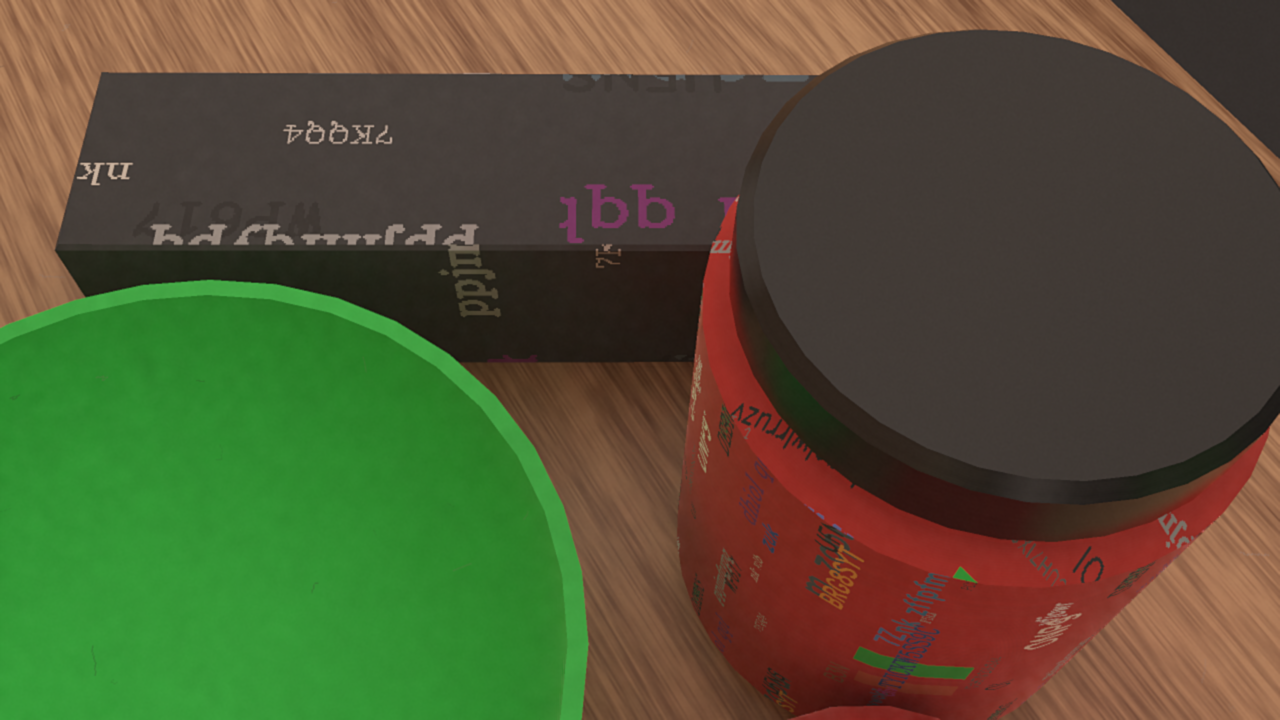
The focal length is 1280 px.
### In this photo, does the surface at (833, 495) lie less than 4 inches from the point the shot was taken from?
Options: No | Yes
No

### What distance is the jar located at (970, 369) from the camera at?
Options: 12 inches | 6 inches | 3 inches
6 inches

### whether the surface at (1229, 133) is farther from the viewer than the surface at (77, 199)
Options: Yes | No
No

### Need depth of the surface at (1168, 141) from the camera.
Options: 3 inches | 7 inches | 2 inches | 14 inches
7 inches

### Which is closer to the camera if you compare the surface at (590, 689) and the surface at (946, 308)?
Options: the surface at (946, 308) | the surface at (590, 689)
the surface at (946, 308)

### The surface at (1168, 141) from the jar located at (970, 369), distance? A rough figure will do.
2 inches

